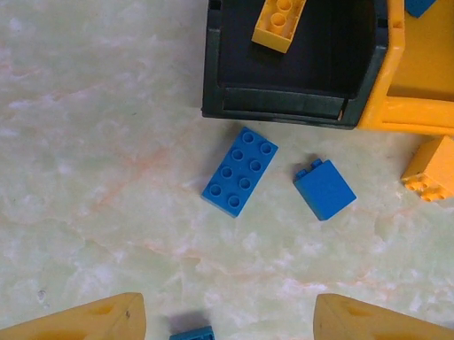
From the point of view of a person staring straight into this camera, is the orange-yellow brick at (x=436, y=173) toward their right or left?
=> left
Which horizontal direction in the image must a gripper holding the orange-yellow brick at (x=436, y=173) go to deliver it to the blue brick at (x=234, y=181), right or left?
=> left
